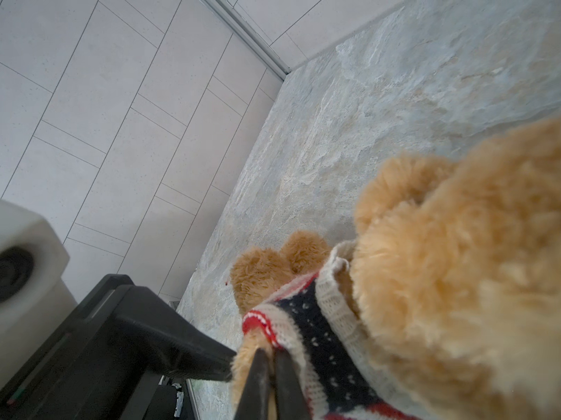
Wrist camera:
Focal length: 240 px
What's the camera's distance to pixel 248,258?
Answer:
7.4 in
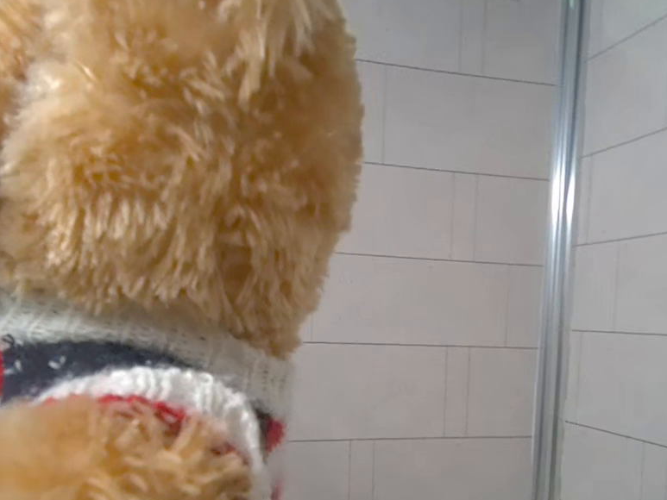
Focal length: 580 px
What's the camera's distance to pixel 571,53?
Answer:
37.1 in
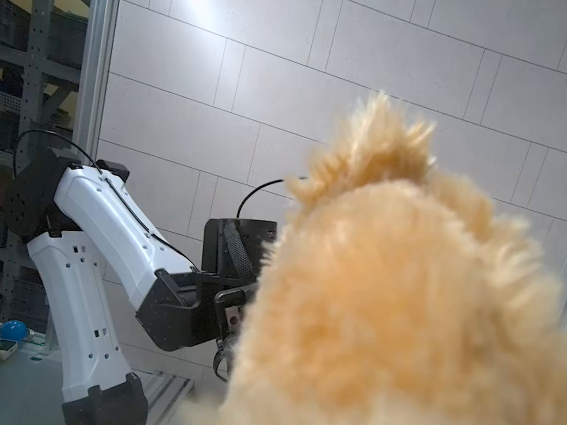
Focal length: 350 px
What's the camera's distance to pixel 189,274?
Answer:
15.4 in
